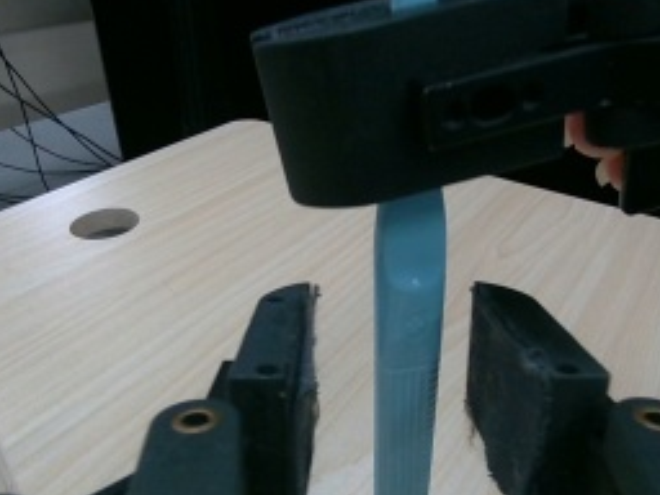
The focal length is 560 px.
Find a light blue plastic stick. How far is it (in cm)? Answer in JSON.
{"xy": [411, 228], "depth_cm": 9.3}
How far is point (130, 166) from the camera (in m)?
0.505
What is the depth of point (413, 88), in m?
0.061
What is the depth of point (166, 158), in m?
0.518
